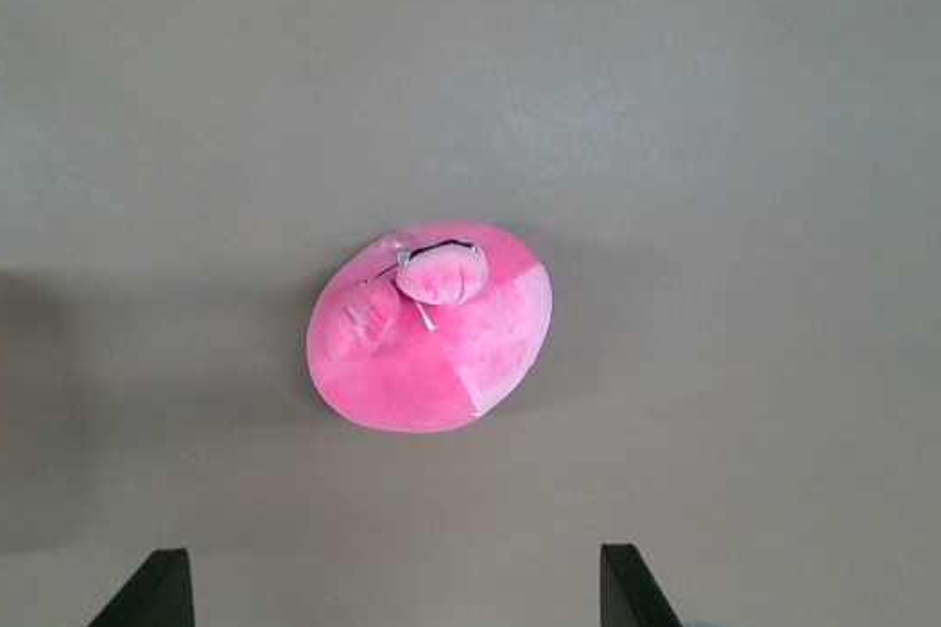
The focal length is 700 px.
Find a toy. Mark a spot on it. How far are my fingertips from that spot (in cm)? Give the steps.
Where the fingertips would meet: at (397, 559), depth ≈ 16.4 cm
Toy: at (429, 326), depth ≈ 44.0 cm
Ahead = object depth - fingertip depth = 44.0 - 16.4 = 27.6 cm
Right of the fingertips ≈ 0.2 cm
Down from the fingertips ≈ -4.7 cm
Total distance = √(ahead² + right² + down²) = √(27.6² + 0.2² + (-4.7)²) = 28.0 cm
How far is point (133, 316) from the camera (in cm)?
58.9
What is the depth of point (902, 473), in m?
0.62
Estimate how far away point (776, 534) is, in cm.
63.0
